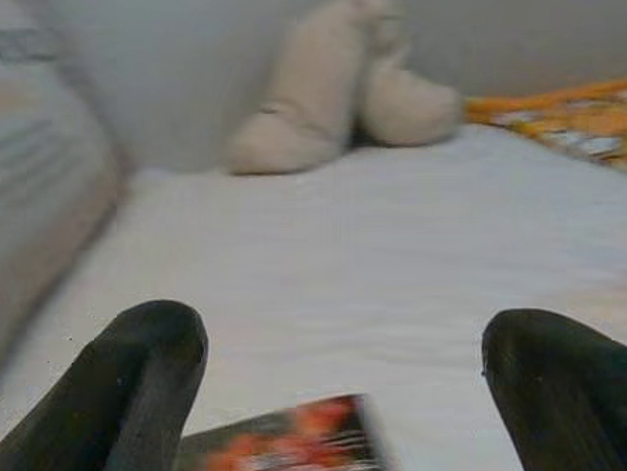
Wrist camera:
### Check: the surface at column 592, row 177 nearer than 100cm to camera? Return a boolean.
True

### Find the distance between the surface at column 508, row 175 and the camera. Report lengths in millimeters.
892

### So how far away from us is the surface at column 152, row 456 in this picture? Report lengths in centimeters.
7.6

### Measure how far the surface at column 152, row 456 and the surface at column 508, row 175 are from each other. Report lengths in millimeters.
885

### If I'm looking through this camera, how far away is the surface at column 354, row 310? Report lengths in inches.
21.8

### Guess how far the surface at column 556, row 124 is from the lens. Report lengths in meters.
1.109

